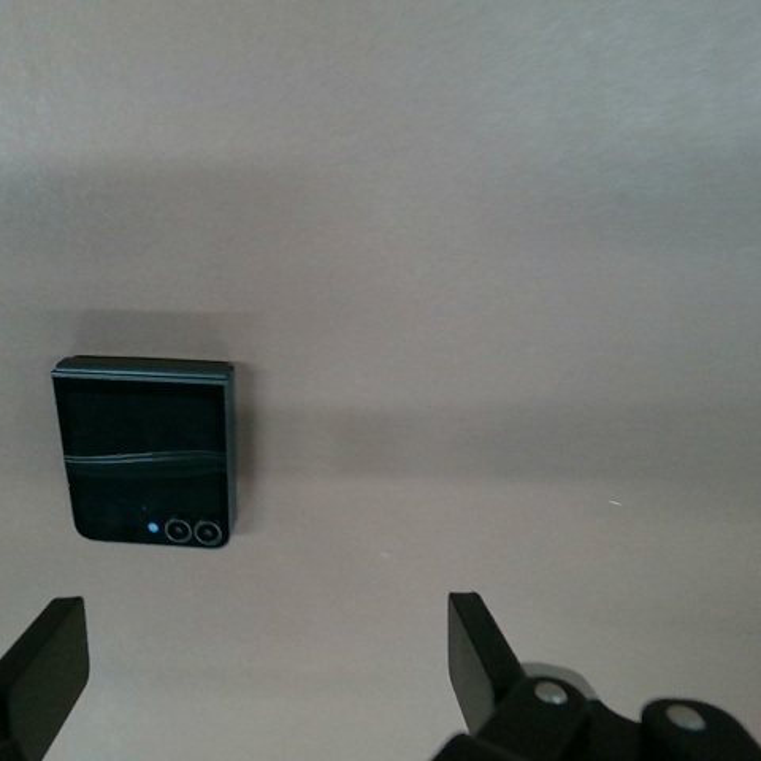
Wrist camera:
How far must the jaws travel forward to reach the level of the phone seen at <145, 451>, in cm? 9cm
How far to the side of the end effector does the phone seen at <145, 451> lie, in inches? 2in to the left
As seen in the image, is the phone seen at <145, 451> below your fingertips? no
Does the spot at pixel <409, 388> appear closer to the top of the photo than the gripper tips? yes
